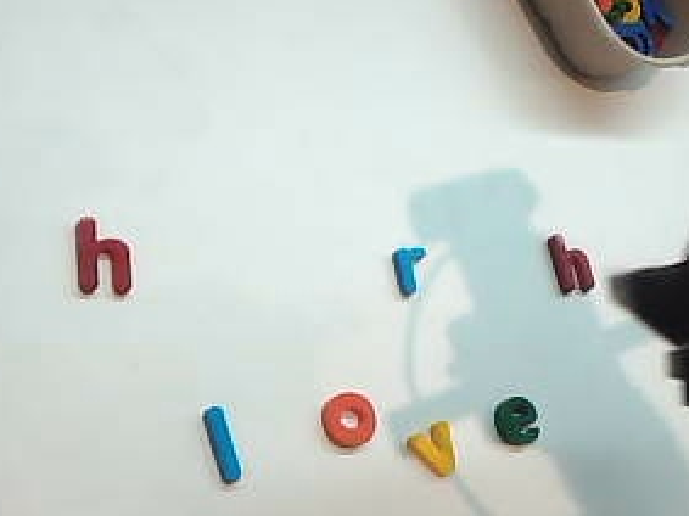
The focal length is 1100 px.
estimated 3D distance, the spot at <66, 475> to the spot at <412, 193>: 22.1 centimetres
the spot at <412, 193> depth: 55.2 centimetres
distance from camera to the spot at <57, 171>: 46.9 centimetres
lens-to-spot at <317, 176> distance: 52.9 centimetres
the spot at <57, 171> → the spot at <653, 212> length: 33.8 centimetres
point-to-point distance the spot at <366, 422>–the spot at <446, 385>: 5.1 centimetres
